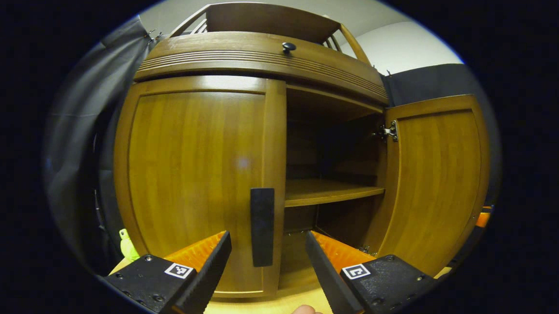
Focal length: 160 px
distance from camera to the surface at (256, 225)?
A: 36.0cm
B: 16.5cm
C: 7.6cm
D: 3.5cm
B
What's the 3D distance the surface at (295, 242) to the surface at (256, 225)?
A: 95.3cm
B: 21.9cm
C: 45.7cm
C
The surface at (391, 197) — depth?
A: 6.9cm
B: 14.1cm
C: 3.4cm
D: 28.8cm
D
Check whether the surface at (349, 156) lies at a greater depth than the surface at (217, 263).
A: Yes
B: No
A
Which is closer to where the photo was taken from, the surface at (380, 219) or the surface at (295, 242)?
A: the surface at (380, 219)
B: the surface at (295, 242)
A
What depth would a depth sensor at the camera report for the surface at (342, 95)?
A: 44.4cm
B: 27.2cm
B
